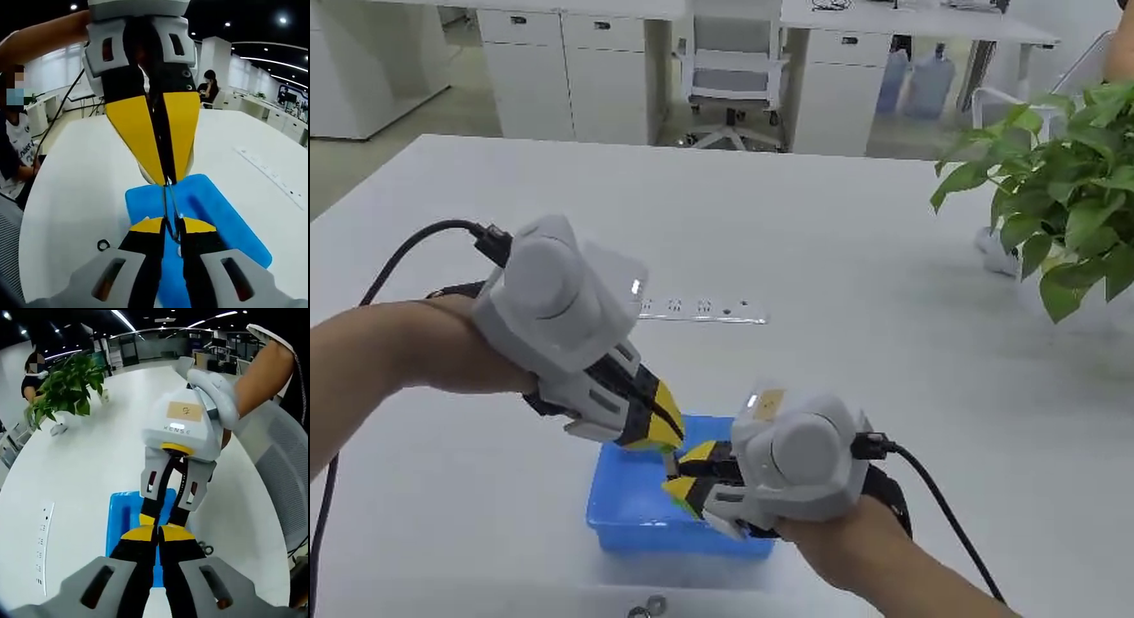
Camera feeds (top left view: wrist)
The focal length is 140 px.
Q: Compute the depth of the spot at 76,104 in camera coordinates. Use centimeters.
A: approx. 371.5 cm
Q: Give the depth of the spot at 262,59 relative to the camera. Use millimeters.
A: approx. 2848 mm
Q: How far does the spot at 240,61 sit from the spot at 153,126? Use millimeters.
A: approx. 5703 mm
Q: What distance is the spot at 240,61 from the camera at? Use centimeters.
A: approx. 337.9 cm
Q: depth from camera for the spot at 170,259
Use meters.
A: approx. 0.132 m
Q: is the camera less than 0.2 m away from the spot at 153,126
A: yes
